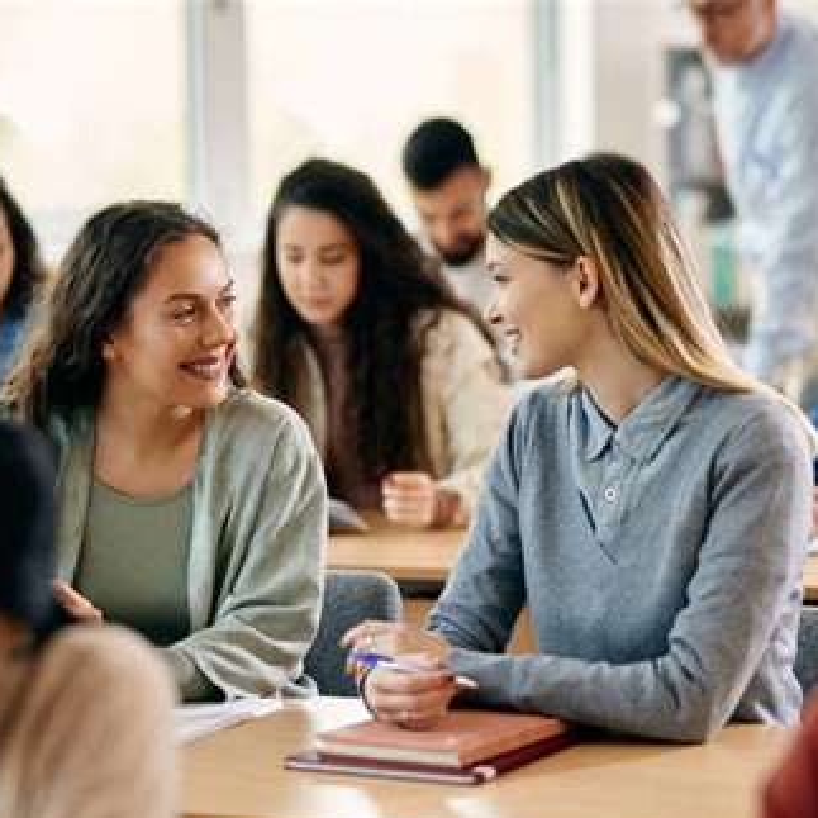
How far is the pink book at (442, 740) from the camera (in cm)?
266.4
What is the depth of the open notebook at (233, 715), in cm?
294.3
